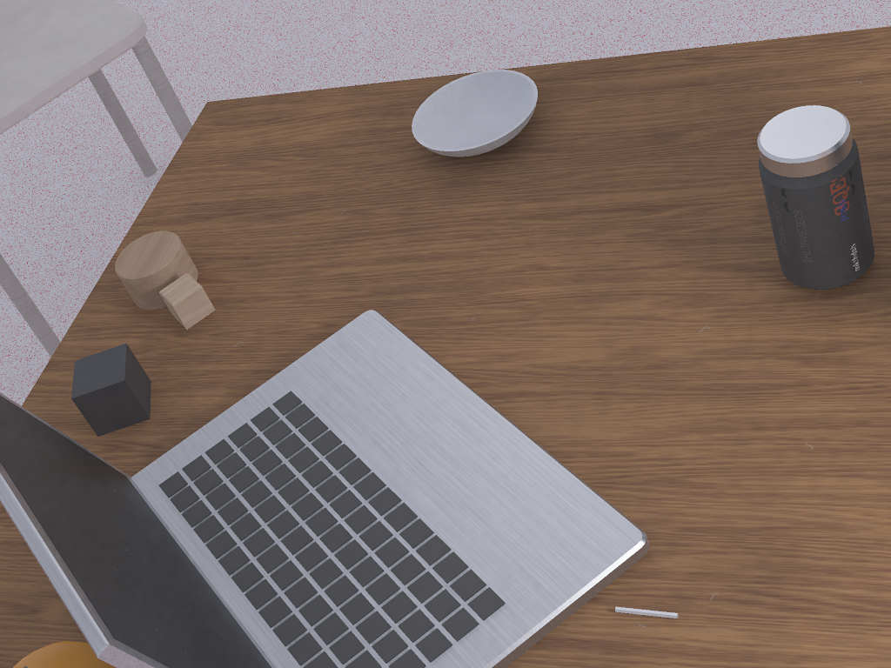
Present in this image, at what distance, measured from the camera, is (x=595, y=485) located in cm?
89.1

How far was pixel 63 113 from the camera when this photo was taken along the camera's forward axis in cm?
318.4

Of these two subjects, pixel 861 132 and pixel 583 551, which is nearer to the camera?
pixel 583 551

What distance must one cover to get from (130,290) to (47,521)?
43.4cm

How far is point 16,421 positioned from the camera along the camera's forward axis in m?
0.892

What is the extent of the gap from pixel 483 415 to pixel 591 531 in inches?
5.11

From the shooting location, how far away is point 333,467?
37.64 inches

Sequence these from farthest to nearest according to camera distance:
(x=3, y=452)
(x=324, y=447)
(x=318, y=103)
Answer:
1. (x=318, y=103)
2. (x=324, y=447)
3. (x=3, y=452)

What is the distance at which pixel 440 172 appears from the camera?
46.39 inches

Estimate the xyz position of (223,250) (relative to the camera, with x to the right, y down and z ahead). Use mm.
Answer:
(-181, -68, 1197)

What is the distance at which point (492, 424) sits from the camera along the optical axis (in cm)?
93.9

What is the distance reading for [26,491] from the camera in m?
0.766

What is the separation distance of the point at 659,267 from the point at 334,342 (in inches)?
9.28

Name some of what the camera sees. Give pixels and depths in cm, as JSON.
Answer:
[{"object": "block", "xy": [111, 390], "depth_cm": 104.8}]

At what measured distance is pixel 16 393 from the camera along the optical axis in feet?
8.217

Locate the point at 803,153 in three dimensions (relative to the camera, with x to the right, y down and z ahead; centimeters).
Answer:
(21.4, -10.8, 87.8)

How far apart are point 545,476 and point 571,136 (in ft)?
1.183
